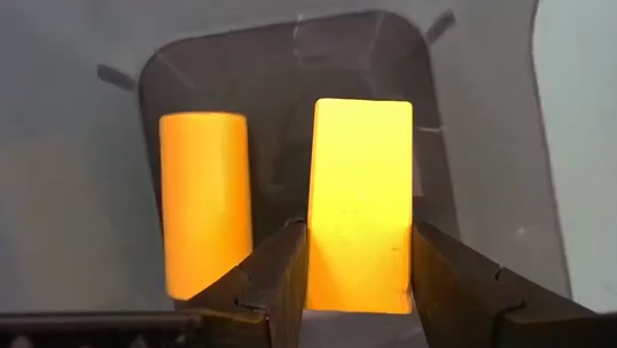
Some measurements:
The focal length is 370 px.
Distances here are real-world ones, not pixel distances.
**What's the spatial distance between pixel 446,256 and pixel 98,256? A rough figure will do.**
5 inches.

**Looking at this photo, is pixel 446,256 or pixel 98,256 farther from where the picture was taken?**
Pixel 98,256.

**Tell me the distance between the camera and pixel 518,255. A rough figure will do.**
6 inches.

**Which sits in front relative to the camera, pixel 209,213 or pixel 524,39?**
Pixel 209,213.

